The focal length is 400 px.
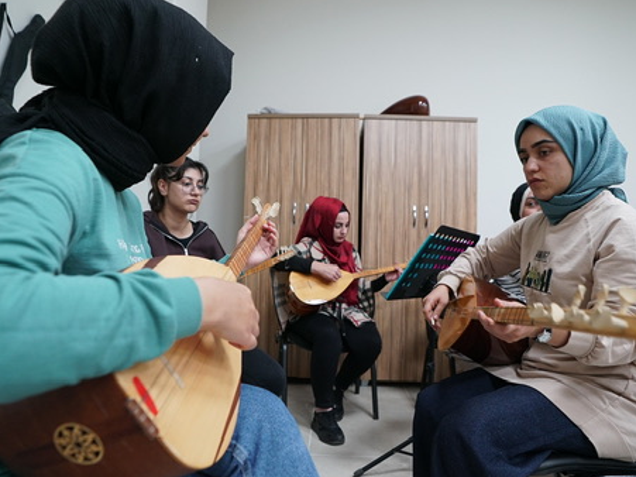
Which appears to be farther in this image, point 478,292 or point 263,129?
point 263,129

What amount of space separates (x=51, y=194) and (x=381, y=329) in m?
2.71

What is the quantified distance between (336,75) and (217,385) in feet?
10.8

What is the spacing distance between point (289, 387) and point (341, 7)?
10.3 feet

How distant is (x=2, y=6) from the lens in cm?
197

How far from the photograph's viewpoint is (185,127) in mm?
804

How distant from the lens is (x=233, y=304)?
2.00ft

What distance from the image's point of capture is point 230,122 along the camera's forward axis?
139 inches

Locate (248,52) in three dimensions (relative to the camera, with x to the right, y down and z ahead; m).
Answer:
(-0.60, -1.62, 3.52)

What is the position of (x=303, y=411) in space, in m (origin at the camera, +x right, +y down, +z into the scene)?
(-0.08, 1.06, 2.50)

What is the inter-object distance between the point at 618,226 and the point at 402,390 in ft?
7.25

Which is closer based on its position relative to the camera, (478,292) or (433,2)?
(478,292)

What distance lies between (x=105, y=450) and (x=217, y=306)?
0.21m

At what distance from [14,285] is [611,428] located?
1241 millimetres

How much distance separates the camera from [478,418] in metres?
1.02

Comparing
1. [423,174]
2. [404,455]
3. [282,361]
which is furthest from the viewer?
[423,174]

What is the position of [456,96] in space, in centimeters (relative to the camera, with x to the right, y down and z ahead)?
(119, -122, 343)

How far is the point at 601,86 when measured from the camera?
339 cm

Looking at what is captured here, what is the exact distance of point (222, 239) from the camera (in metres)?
3.50

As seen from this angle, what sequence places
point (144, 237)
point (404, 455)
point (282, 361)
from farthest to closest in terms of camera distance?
point (282, 361), point (404, 455), point (144, 237)

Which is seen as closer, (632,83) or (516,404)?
(516,404)

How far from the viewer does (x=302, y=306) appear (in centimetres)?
242

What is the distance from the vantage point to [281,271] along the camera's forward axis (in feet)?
8.46
